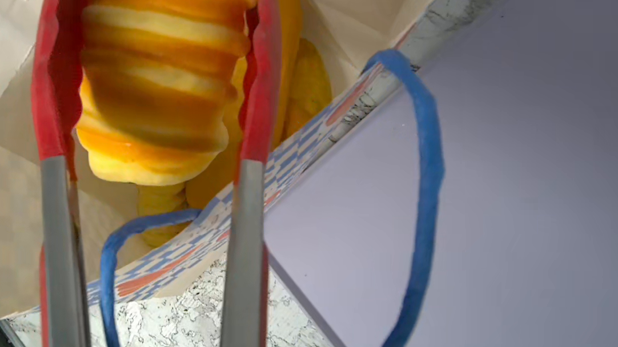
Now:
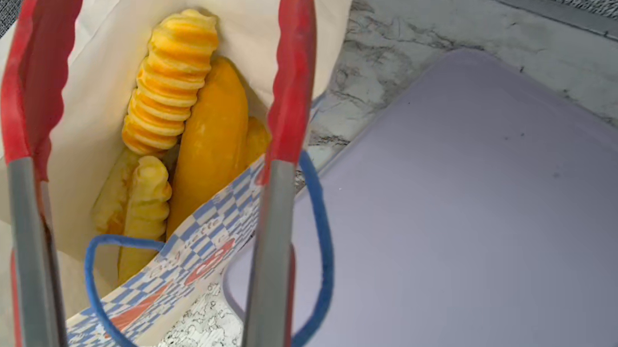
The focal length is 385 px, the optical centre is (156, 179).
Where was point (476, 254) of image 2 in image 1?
[571, 207]
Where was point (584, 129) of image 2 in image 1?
out of view
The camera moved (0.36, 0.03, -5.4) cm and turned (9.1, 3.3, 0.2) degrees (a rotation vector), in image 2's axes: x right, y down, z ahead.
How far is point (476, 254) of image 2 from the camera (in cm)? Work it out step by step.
Match in image 1: (571, 207)
Lens distortion: small
With the camera's turn undone = (571, 207) rotated by (-9.1, -3.3, -0.2) degrees = (535, 265)
Disparity in x = 535 - 476 = 59 px
Pixels from centre = 535 - 156 = 379 px
Depth = (focal length × move right - pixels from centre × move ahead) / disparity = (385 × 0.36 - 379 × (-5.4)) / 59 = (138.6 - (-2046.6)) / 59 = 2185.2 / 59 = 37.0 cm
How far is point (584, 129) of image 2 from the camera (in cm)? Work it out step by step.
Match in image 1: out of view, so can't triangulate
Estimated depth ≈ 37.7 cm
